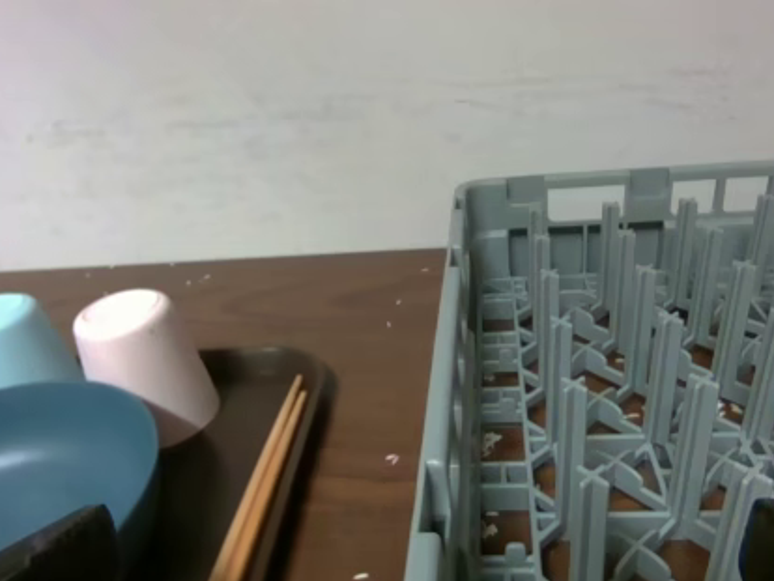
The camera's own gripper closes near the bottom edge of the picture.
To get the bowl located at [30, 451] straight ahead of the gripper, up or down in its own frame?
To aim directly at the bowl located at [30, 451], the end effector must shift, in its own frame, down.
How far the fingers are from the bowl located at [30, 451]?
Measured from the fingertips, the bowl located at [30, 451] is 36.1 cm away.
